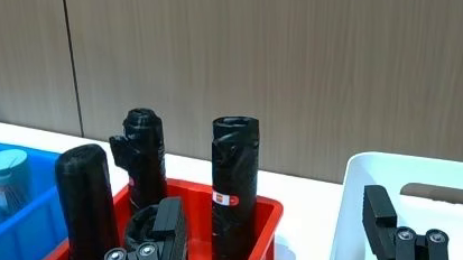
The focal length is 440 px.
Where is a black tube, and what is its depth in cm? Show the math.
Pixel: (234, 149)
Edges: (212, 197), (255, 197)
Span in the image = 255 - 212 = 43 px
Physical span ≈ 4.1 cm
Distance = focal length · physical span / span in the image = 440 · 4.1 / 43 = 42.0 cm
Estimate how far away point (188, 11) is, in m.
0.614
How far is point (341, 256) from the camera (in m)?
0.389
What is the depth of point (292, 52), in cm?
58.6
